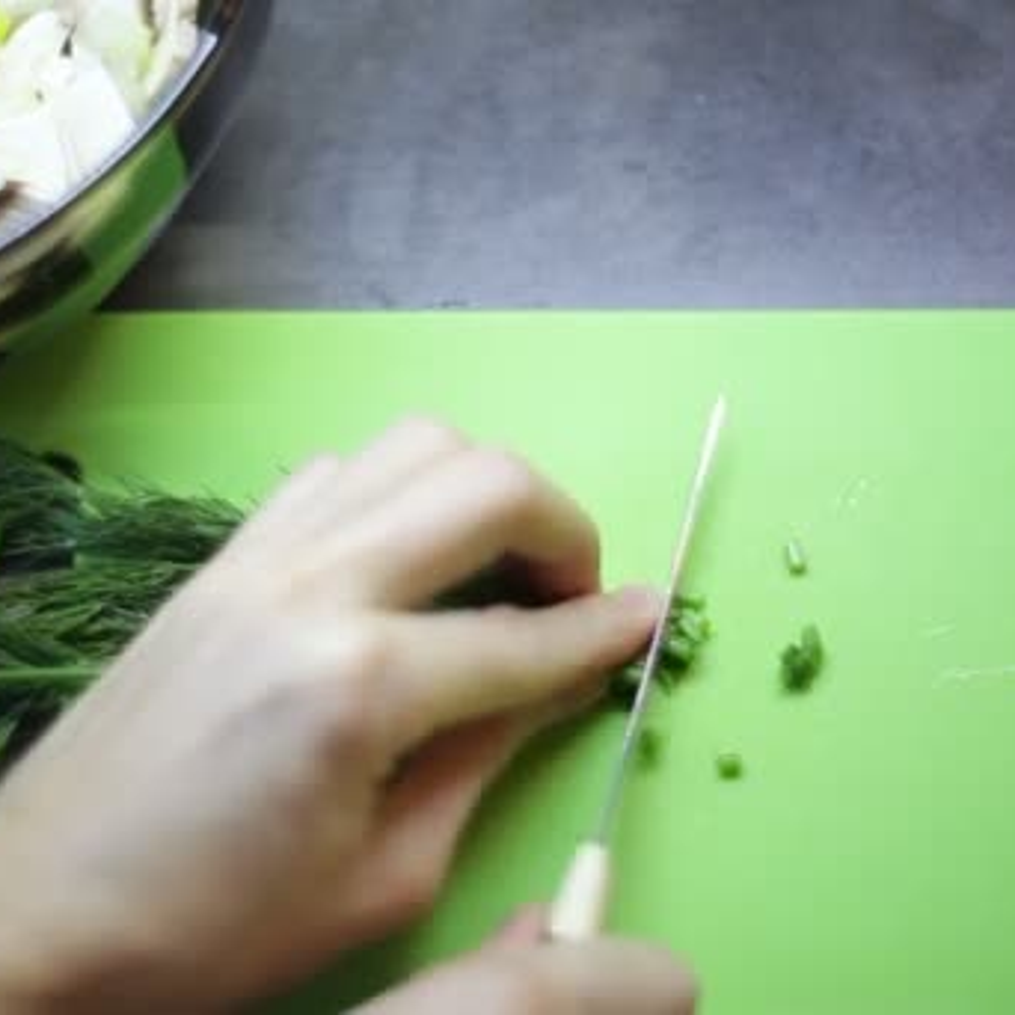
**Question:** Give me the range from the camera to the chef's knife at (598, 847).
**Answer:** 74.2 cm

